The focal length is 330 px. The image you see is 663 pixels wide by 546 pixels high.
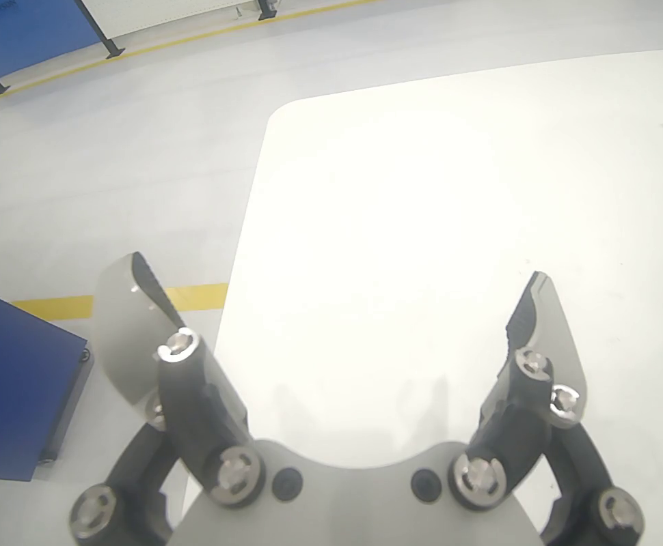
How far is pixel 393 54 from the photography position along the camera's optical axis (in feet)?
6.324

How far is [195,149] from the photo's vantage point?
183.9 centimetres

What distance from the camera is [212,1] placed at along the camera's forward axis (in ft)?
9.009

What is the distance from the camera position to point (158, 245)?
151.1 centimetres

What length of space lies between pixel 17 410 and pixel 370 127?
1341 millimetres

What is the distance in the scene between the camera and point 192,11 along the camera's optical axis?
111.48 inches

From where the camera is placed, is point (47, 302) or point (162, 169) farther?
point (162, 169)

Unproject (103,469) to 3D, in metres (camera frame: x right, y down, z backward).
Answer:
(-0.735, 0.635, -1.088)

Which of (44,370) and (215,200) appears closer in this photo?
(44,370)

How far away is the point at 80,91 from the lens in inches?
108.22

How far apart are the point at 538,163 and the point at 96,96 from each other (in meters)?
3.336

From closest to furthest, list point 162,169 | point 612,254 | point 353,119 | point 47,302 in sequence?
point 612,254 < point 353,119 < point 47,302 < point 162,169

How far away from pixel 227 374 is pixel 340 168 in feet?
0.913

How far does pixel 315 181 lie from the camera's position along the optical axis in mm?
422

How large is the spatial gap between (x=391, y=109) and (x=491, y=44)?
6.198 feet

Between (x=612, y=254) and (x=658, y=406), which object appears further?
(x=612, y=254)

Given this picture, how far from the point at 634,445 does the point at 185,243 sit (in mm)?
1549

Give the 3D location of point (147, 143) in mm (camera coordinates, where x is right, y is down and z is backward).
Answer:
(-1108, -780, -1999)

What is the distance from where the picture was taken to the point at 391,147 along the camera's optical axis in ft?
1.392

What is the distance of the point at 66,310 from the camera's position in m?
1.448

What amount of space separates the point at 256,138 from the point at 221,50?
1.392 meters

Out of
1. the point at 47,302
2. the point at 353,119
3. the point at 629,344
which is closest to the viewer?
the point at 629,344

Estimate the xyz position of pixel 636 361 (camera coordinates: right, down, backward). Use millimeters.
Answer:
(237, 70, -228)
